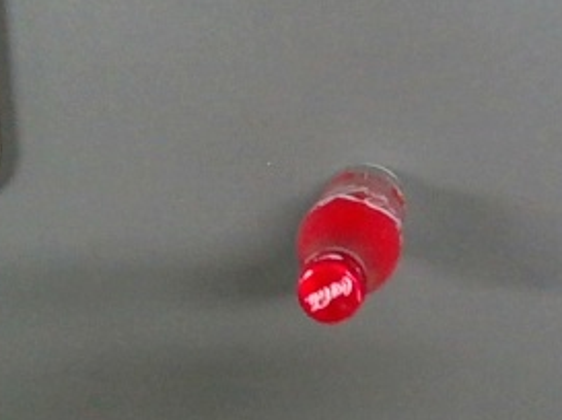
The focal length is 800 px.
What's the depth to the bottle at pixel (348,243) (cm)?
about 35.0 cm

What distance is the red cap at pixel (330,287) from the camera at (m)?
about 0.320 m

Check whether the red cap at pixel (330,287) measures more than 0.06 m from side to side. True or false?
false

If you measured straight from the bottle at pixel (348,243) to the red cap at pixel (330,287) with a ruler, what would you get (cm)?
about 3.4 cm

